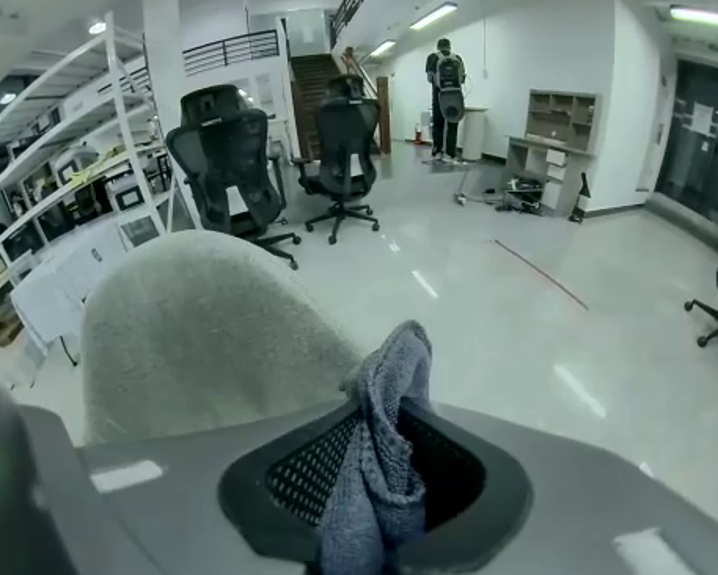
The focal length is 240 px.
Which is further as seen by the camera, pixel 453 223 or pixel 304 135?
pixel 304 135

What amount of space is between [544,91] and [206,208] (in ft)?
10.864

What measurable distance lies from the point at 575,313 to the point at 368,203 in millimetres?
1990

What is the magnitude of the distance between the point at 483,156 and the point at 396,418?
3892 millimetres

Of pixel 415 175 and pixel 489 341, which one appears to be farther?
pixel 415 175

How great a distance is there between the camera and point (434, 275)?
138.0 centimetres

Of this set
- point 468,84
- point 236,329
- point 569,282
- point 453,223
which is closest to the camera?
point 236,329

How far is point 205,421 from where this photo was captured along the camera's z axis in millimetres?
255

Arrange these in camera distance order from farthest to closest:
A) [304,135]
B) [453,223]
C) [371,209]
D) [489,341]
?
[304,135] > [371,209] > [453,223] > [489,341]

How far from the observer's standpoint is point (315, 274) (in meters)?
1.529

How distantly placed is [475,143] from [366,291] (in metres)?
2.946

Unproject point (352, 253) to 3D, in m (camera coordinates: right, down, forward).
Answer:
(-0.046, -0.239, 1.673)

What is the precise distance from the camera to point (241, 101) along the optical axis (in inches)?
37.68

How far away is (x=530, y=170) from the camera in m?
2.157

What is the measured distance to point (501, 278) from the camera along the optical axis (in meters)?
1.284

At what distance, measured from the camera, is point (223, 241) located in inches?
6.90

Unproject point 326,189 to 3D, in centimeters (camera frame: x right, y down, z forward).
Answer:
(-24.5, -70.6, 164.8)

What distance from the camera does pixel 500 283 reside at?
125.3 cm

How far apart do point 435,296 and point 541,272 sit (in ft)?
2.520

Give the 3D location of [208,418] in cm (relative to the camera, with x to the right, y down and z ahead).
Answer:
(-19.0, 16.2, 25.4)

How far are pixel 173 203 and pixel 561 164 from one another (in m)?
3.421

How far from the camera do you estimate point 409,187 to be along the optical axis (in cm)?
232.7
